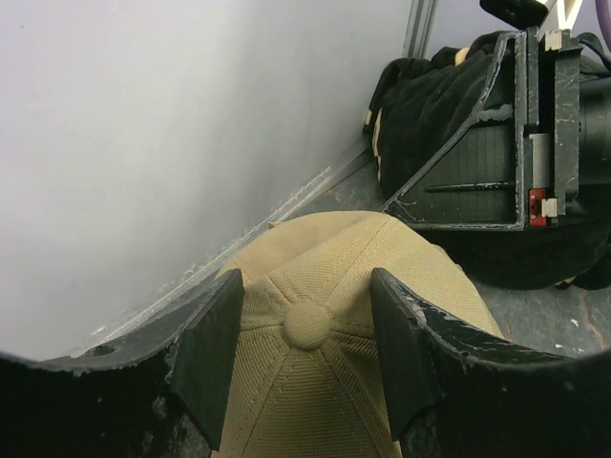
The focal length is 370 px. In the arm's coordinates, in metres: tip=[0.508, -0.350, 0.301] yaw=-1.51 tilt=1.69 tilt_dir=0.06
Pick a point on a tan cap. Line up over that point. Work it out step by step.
Tan cap: at (306, 395)
Going straight down, the gripper lands at: (305, 279)
Offset right in the image ≈ 0.001 m
Offset up in the image ≈ -0.041 m
Image right, in the arm's axes = (cos(yaw), sin(yaw)) = (cos(-1.51), sin(-1.51)) = (0.061, -0.998)
Image up, in the arm's axes = (-sin(yaw), cos(yaw)) = (0.998, 0.061)
Move = offset right × image right + offset up × image up = 0.001 × (0.061, -0.998) + (-0.041) × (0.998, 0.061) = (-0.041, -0.003) m
Target = tip + move = (0.508, -0.350) + (-0.041, -0.003) = (0.467, -0.353) m
Length of the move = √((-0.041)² + (-0.003)²) = 0.041 m
Lined up already (within 0.02 m)? 0.041 ≥ 0.02, so no
